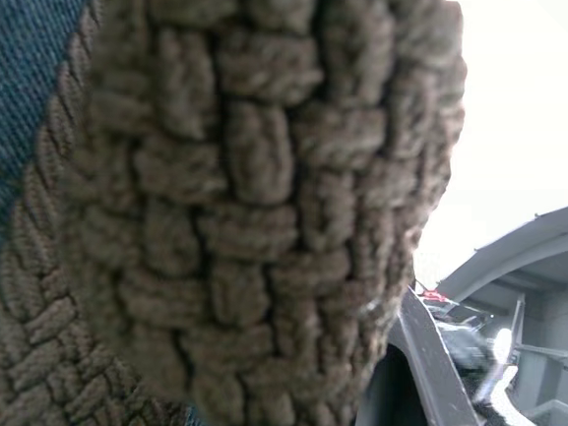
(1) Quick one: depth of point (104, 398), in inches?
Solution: ~2.6 inches
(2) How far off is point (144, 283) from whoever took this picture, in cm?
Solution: ~5.1 centimetres
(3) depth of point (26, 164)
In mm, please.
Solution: ~62 millimetres
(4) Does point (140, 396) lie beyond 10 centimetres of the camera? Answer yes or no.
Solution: No
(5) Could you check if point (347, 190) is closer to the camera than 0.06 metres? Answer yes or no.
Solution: Yes
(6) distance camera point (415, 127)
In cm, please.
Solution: ~4.8 centimetres
